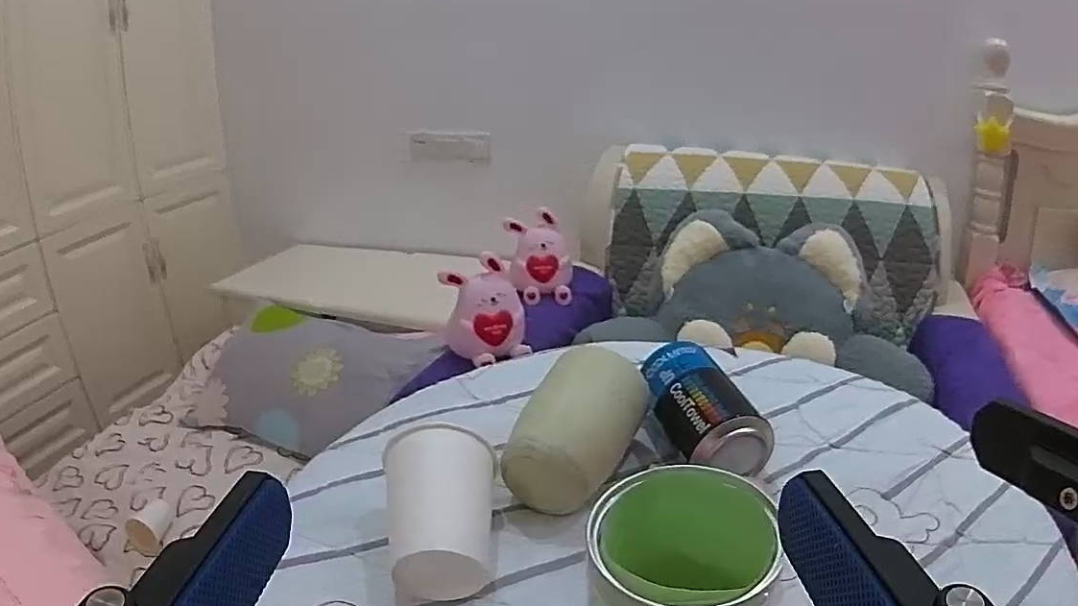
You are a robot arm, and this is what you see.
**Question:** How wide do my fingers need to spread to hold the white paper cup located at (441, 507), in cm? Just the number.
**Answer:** 6.0

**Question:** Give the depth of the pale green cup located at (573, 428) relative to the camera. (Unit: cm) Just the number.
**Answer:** 36.0

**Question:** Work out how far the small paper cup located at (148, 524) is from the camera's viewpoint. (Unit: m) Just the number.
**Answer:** 0.840

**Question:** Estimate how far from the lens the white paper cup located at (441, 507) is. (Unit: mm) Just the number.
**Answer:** 303

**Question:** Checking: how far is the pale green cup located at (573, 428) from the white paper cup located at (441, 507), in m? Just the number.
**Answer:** 0.100

